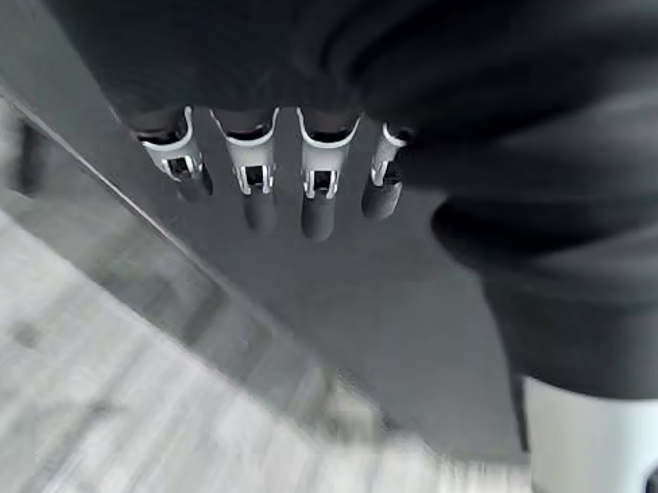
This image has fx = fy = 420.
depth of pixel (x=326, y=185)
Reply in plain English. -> Around 15.9 centimeters.
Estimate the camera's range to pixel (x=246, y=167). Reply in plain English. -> It's roughly 14.7 centimeters from the lens.
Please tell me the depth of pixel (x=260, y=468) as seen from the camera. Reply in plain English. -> The camera is 67.9 centimeters from pixel (x=260, y=468).
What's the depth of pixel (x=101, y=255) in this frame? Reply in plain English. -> 61.9 centimeters or so.
